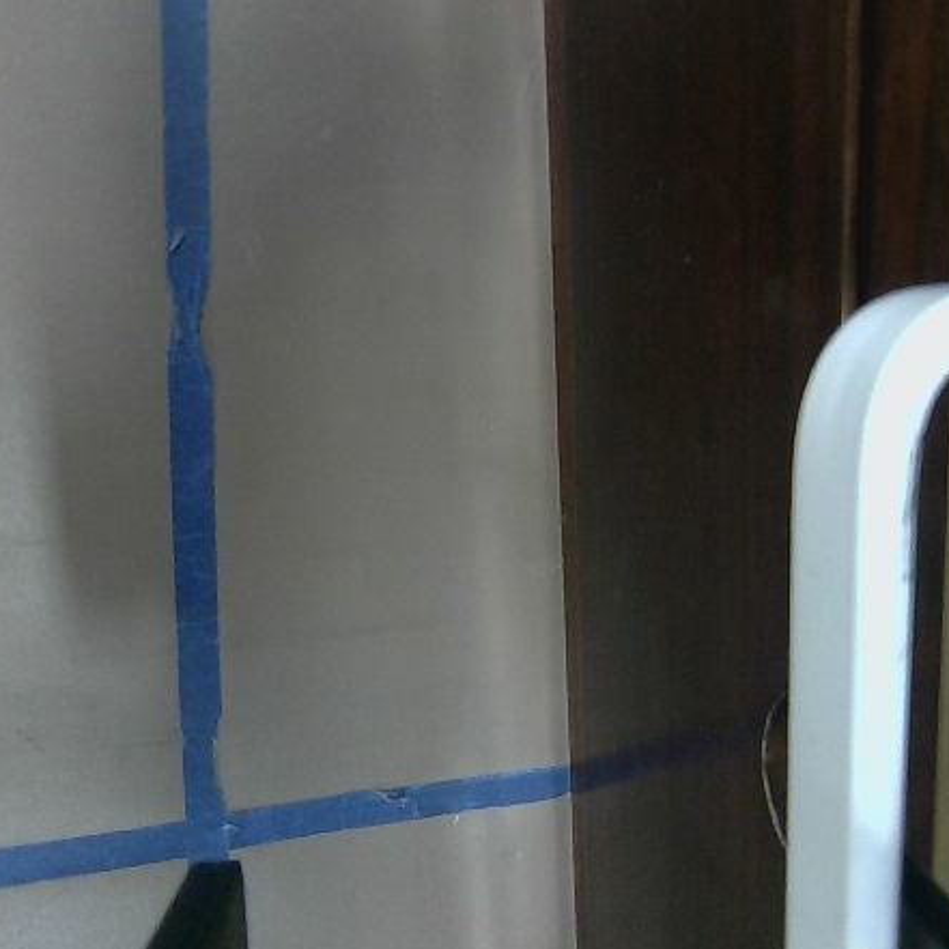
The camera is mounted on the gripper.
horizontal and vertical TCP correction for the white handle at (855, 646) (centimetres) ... right: 3; up: 5
